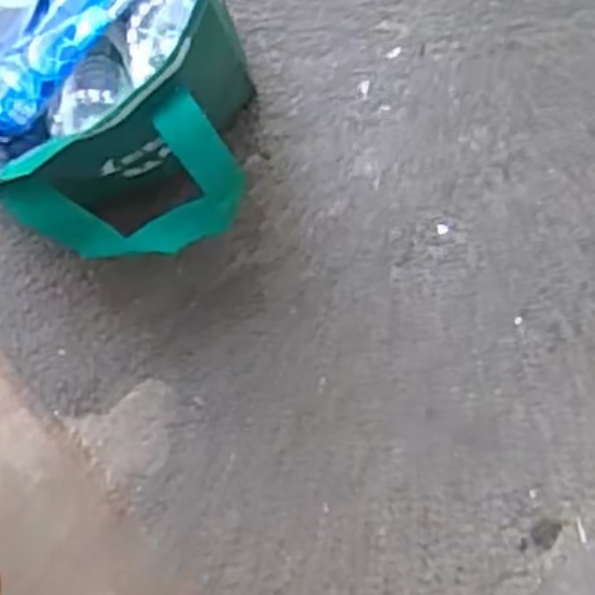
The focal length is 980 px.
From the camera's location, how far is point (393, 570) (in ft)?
2.600

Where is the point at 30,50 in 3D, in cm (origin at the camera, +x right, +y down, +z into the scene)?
(-16.2, -14.9, 59.0)

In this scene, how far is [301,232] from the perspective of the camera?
0.820 meters

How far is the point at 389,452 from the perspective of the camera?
0.799 m

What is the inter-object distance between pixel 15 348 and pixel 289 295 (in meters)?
0.229

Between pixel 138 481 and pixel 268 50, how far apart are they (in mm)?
374

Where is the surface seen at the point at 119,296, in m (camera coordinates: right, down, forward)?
(-0.148, -0.001, 0.811)

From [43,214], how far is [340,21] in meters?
0.390

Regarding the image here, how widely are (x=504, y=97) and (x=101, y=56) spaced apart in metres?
0.349

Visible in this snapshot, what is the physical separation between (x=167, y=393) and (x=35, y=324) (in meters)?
0.123

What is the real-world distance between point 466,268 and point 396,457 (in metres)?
0.166

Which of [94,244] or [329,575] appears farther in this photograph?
[329,575]

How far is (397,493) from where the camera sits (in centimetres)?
79.8

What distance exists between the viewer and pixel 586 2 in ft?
2.704

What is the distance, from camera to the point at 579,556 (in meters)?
0.796

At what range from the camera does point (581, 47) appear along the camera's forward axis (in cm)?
82.2

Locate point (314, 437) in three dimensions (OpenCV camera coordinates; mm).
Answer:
(13, 113, 799)

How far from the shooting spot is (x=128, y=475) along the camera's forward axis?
0.790 meters

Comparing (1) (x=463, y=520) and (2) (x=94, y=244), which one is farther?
(1) (x=463, y=520)

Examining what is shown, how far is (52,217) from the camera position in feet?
1.779
